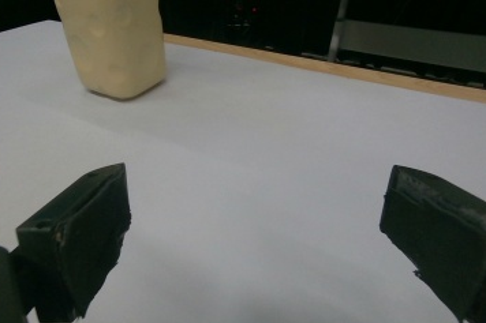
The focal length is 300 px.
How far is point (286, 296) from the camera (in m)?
0.162
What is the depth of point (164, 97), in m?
0.342
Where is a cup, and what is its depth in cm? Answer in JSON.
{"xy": [116, 45], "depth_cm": 29.0}
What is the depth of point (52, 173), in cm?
23.9
